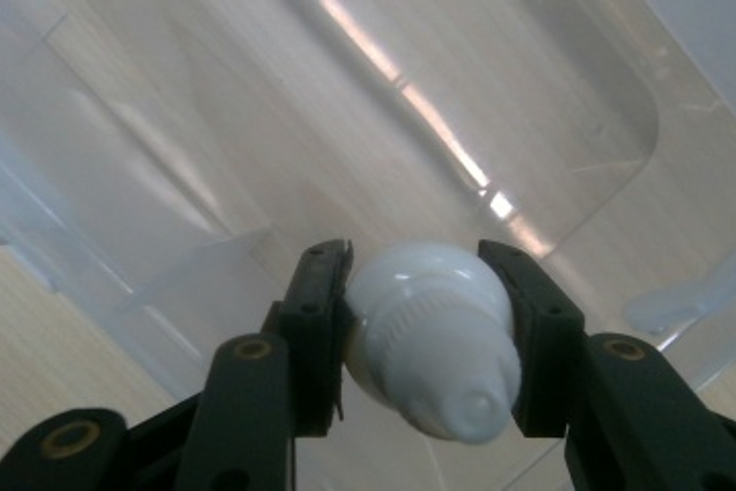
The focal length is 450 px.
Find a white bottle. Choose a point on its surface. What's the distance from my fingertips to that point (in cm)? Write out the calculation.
Where the fingertips would meet: at (404, 271), depth ~ 11.2 cm
White bottle: at (428, 348), depth ~ 6.9 cm
Ahead = object depth - fingertip depth = 6.9 - 11.2 = -4.3 cm
Right of the fingertips ~ 0.0 cm
Down from the fingertips ~ 1.0 cm
Total distance = sqrt(ahead**2 + right**2 + down**2) = sqrt((-4.3)**2 + 0.0**2 + 1.0**2) = 4.4 cm
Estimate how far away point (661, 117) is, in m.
0.192
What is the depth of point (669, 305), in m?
0.204
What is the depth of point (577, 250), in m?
0.199
